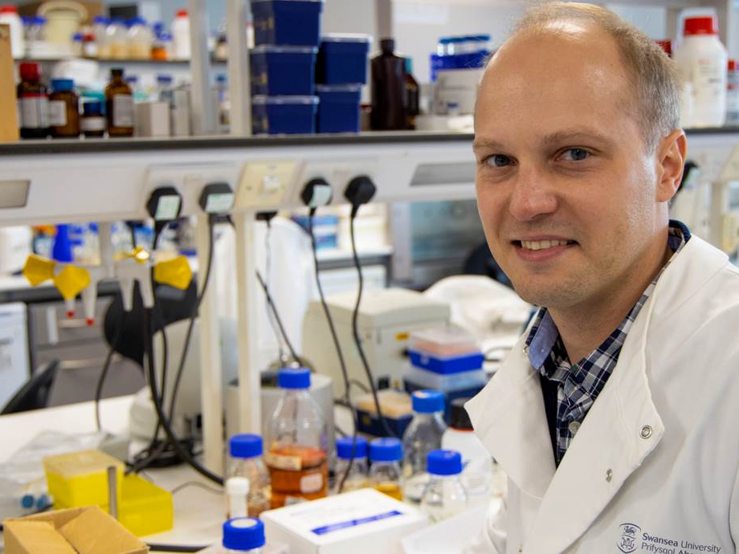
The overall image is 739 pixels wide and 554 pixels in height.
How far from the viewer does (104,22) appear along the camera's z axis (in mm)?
5340

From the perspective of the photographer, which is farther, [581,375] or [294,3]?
[294,3]

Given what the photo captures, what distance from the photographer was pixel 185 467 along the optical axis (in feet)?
7.17

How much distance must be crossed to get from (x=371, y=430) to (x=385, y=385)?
215mm

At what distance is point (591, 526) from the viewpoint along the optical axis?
1.20 meters

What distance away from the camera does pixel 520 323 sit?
10.9ft

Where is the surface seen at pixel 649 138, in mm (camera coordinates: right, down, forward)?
(348, -173, 1209)

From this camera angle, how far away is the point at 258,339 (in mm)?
2090

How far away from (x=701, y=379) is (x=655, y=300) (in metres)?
0.13

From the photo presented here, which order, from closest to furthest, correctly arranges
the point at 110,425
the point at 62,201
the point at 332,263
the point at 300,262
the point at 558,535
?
the point at 558,535 < the point at 62,201 < the point at 110,425 < the point at 300,262 < the point at 332,263

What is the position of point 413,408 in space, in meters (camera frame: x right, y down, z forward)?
(0.09, 0.27, 2.03)

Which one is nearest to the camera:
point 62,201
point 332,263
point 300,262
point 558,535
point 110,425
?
point 558,535

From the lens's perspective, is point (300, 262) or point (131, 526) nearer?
point (131, 526)

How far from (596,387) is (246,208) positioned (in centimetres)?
91

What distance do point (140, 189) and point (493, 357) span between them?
1.38 m

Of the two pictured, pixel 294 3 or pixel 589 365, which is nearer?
pixel 589 365

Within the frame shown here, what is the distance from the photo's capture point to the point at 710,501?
1110 mm

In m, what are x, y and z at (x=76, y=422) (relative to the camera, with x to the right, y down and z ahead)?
(-0.73, 0.37, 2.56)

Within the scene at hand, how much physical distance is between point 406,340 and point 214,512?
738 mm

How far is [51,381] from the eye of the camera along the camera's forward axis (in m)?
3.08

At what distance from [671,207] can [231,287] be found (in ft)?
6.26

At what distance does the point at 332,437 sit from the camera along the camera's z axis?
212cm

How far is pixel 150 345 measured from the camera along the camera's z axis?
2.06 meters
